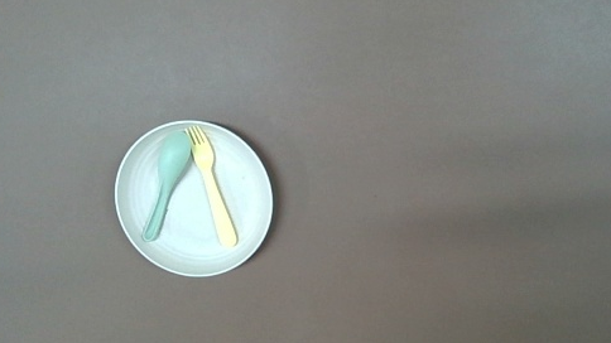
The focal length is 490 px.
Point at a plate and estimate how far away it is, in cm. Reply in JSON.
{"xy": [188, 250], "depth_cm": 64.7}
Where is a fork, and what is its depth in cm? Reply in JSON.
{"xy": [202, 146], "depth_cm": 61.1}
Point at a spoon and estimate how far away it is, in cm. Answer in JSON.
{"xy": [173, 158], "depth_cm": 60.0}
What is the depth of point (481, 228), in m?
0.630
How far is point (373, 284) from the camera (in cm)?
64.9
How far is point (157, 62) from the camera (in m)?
0.602
